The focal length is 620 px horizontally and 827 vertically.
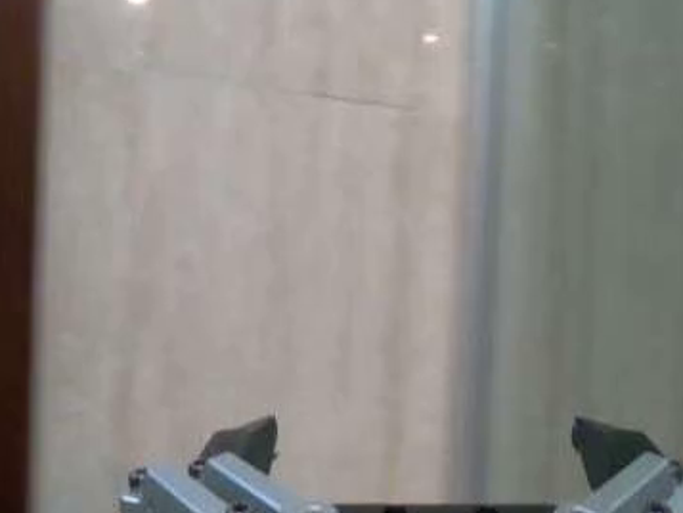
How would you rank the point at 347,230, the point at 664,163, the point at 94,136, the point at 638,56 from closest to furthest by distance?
the point at 664,163 → the point at 638,56 → the point at 94,136 → the point at 347,230

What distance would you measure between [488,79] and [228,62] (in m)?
0.335

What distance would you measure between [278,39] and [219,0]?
0.249 ft

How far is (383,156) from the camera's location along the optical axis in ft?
2.659

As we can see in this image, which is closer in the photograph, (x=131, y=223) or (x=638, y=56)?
(x=638, y=56)

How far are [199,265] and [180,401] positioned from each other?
0.122 metres

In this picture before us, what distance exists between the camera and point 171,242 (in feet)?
2.446

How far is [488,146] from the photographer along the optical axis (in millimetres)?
814

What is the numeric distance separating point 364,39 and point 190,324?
1.120 feet

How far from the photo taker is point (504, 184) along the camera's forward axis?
32.29 inches

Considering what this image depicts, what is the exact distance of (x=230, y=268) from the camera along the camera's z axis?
2.510 ft

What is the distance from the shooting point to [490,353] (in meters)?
0.823

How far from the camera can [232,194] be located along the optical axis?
76.2cm

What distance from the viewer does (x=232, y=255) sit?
2.510 ft

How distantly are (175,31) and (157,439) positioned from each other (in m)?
0.356

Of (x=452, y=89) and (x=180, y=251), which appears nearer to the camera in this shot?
(x=180, y=251)

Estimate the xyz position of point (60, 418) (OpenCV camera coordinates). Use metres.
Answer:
(-0.309, 0.133, 0.724)

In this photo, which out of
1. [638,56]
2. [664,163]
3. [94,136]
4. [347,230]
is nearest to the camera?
[664,163]

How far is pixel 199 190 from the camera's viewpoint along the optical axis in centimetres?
75.1

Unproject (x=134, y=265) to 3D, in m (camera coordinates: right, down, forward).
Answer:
(-0.233, 0.006, 0.736)

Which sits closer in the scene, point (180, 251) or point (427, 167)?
point (180, 251)

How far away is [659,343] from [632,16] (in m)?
0.255

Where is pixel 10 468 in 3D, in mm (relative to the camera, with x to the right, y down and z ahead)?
(-348, 167, 698)
